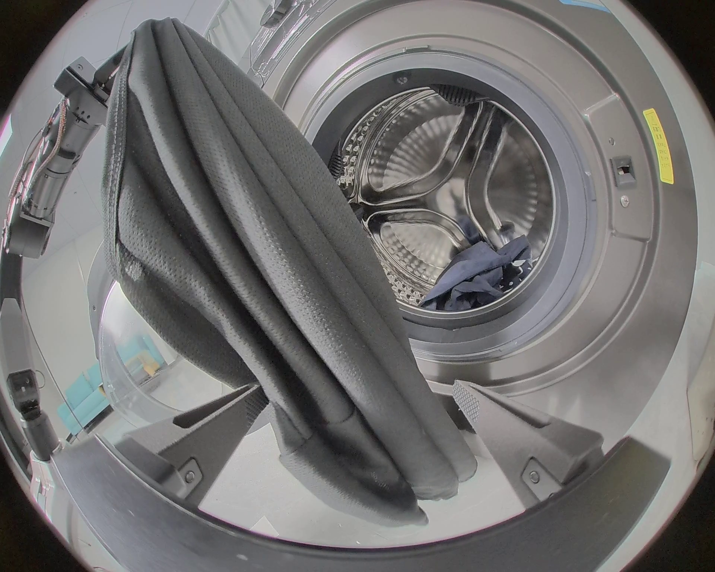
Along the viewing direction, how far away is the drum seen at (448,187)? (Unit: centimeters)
35.8 centimeters.
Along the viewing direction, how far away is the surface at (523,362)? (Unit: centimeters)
15.6 centimeters.
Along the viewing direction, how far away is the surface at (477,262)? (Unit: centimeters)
28.7 centimeters.
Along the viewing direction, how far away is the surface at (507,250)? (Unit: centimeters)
31.9 centimeters.
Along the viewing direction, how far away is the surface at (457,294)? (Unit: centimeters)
29.0 centimeters.
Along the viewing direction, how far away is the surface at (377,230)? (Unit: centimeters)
53.3 centimeters.
